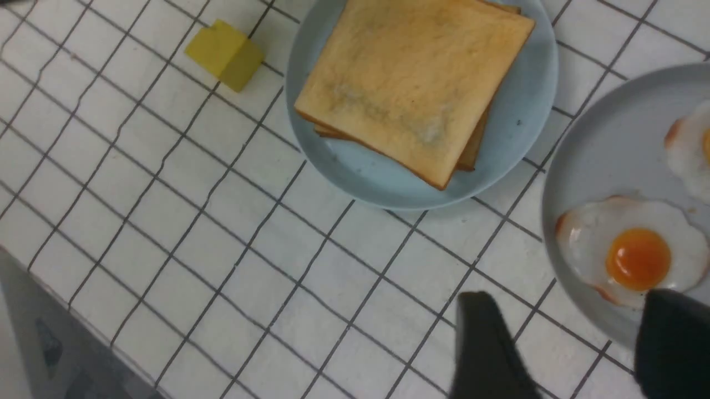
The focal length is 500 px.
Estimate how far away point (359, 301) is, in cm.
35.8
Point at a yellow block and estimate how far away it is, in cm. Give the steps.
Location: (220, 49)
Endpoints: (210, 73), (241, 32)
Apparent size = √((241 - 210)² + (73 - 32)²) = 51 px
Physical size ≈ 3.7 cm
Distance from the camera = focal length · physical size / apparent size = 500 · 3.7 / 51 = 36.3 cm
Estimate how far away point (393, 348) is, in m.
0.349
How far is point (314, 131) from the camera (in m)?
0.367
